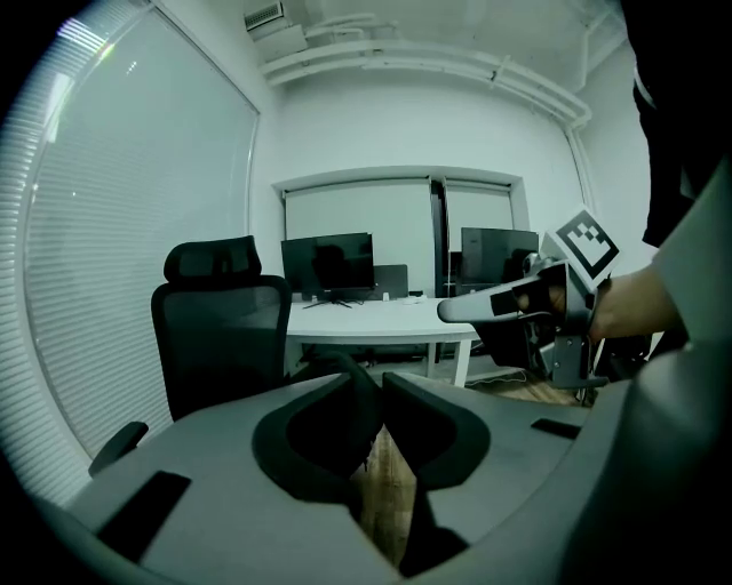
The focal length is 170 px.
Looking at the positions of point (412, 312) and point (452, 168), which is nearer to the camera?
point (412, 312)

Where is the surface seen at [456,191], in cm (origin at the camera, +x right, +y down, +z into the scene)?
(83.5, -89.5, 137.4)

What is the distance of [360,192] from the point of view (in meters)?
1.406

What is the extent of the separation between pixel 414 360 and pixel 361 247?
1283 millimetres

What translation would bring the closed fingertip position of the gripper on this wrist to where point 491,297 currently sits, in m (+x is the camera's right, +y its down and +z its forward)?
(0.106, -0.045, 0.028)

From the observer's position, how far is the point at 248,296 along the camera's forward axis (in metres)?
0.522

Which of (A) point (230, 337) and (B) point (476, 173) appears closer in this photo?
(A) point (230, 337)

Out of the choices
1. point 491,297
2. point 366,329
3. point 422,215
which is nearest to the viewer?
point 491,297

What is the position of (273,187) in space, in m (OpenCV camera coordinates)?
(-0.826, -0.900, 1.324)

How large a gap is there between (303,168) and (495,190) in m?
1.802

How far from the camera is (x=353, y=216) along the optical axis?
1.434 metres

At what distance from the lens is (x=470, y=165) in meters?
1.146

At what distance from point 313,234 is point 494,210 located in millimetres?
1722

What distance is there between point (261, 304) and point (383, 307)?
700 mm

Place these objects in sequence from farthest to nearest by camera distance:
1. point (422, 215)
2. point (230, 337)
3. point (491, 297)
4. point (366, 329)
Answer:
point (422, 215)
point (366, 329)
point (230, 337)
point (491, 297)

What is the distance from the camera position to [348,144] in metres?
1.210

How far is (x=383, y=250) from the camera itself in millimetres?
1454

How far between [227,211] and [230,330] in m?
0.849

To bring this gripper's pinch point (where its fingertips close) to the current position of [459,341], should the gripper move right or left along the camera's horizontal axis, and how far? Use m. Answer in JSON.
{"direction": "right", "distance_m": 0.412}

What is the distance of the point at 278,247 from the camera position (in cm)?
141.7

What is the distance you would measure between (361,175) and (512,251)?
1.313 m

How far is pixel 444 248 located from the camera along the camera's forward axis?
1.480 m

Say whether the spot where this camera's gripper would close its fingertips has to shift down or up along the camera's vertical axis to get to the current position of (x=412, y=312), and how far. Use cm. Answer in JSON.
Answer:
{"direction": "down", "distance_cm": 8.0}

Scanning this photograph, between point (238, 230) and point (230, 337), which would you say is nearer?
point (230, 337)

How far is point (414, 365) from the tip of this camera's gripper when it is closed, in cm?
170.6

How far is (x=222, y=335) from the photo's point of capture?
0.465 m

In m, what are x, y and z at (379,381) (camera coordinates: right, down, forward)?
(0.111, 0.799, 1.382)
